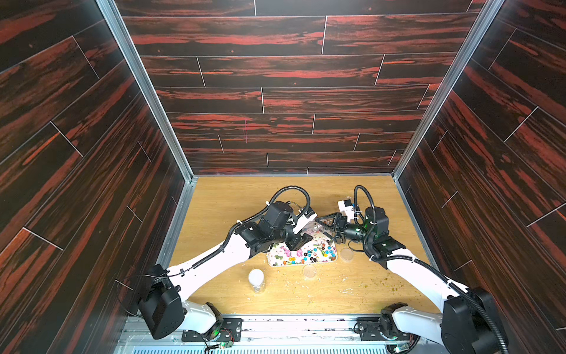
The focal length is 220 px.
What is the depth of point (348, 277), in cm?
87.2
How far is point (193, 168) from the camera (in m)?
1.221
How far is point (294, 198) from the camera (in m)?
1.117
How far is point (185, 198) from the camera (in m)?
1.156
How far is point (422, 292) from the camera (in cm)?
50.8
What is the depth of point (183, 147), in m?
1.108
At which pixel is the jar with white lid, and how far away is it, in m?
(256, 276), 0.762 m
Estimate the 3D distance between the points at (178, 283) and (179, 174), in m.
0.899
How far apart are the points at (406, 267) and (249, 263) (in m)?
0.587
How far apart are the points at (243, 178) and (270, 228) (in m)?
0.684
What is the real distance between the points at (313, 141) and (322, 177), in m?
0.238
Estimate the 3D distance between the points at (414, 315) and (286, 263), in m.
0.464
